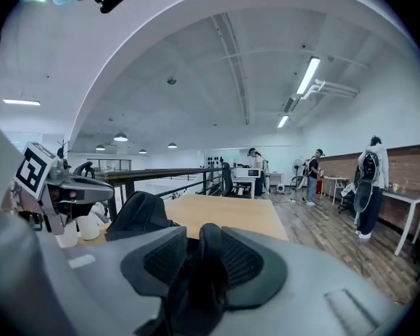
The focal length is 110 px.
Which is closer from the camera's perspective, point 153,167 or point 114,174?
point 114,174

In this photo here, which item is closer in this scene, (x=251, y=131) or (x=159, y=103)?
(x=159, y=103)

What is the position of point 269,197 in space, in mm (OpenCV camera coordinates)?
(2253, 1089, 3807)

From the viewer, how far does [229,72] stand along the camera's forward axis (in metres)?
2.506

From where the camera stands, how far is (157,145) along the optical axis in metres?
5.709

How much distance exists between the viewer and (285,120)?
3920 millimetres

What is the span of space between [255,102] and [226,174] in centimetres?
344.2

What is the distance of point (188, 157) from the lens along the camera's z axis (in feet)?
18.841

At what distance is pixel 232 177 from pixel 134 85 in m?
4.158

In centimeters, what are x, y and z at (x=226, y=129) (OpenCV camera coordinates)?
(92.9, -223.6, 613.4)

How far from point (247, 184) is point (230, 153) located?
2939 millimetres

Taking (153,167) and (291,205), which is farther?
(153,167)

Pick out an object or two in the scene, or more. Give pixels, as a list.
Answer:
- thicker black strap [199,284]

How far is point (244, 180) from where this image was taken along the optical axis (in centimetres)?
274.4

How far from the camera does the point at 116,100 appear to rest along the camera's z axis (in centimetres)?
288.7

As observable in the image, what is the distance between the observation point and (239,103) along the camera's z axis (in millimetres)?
4083

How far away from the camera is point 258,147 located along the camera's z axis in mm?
5721

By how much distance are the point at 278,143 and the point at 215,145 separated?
11.305 feet
